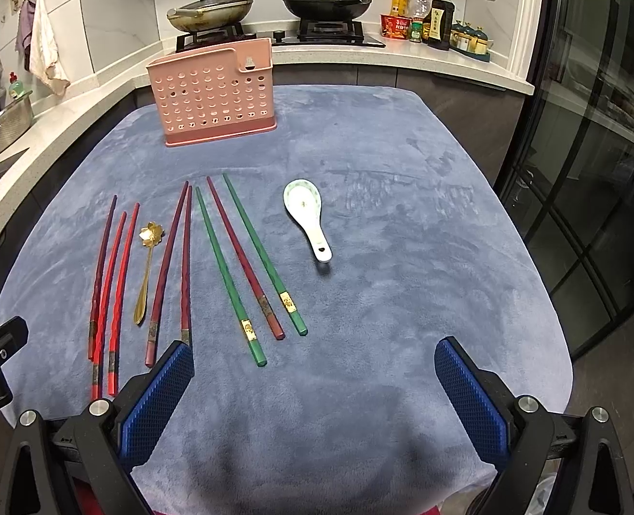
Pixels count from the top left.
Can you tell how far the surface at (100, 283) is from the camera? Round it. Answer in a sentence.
The camera is 10 inches from the surface at (100, 283).
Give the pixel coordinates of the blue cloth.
(386, 250)
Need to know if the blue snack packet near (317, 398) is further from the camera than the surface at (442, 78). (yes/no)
I don't see a blue snack packet.
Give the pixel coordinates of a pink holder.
(212, 95)
